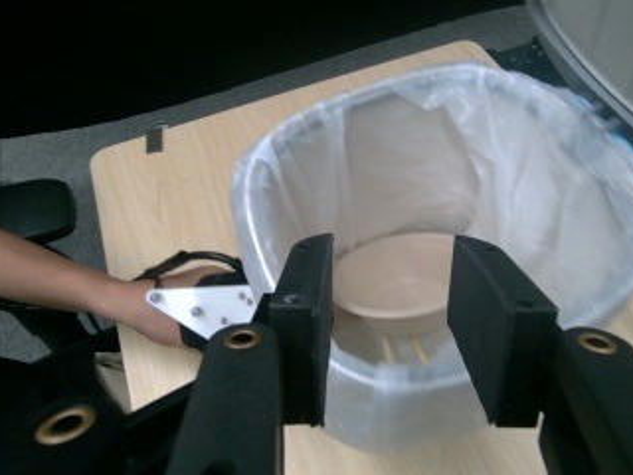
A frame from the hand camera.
1. Determine whether the point at 226,341 is positioned farther from the camera than the point at 355,414.
a: Yes
b: No
b
2. How far is the point at 36,119 from me, looking through this camera?
a: 814 mm
b: 1247 mm
b
3. closer one? the point at 422,196 / the point at 250,94
a: the point at 422,196
b: the point at 250,94
a
4. Hey, which is nearer the camera, the point at 22,377 or the point at 202,70?
a: the point at 22,377
b: the point at 202,70
a
